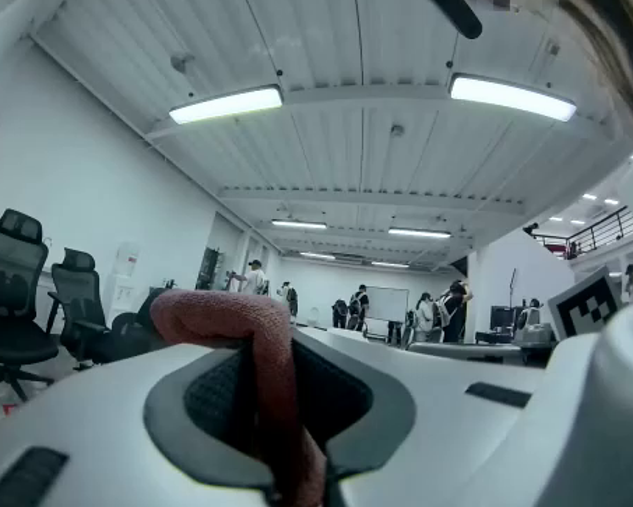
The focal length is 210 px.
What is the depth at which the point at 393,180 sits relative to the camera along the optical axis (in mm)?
3048

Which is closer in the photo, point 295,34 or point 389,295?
point 295,34

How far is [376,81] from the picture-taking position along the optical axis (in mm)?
1527

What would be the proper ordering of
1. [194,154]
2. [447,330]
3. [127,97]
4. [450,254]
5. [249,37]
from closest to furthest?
[249,37] < [127,97] < [194,154] < [447,330] < [450,254]

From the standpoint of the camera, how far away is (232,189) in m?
3.83

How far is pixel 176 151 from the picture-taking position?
260.5cm

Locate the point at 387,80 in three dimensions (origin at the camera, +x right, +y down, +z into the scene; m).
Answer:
(0.697, -1.474, 1.498)

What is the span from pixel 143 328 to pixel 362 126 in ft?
8.29

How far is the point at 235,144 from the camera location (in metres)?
2.51

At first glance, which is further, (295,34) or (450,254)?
(450,254)

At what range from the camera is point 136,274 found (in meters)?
2.38

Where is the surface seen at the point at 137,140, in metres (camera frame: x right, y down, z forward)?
(-2.450, -1.559, 2.013)

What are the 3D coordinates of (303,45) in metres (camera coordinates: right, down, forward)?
(-0.016, -1.639, 1.219)

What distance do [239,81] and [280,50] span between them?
1.789ft

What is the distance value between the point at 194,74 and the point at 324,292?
17.294 ft

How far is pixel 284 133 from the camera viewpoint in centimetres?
228.3

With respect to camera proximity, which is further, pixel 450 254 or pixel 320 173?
pixel 450 254

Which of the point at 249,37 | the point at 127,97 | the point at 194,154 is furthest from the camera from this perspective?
the point at 194,154

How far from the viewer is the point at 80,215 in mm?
1464

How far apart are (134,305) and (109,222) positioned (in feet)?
4.23

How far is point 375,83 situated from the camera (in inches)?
60.54

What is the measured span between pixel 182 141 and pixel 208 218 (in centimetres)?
178.4

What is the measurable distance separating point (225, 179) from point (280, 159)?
135.2 centimetres
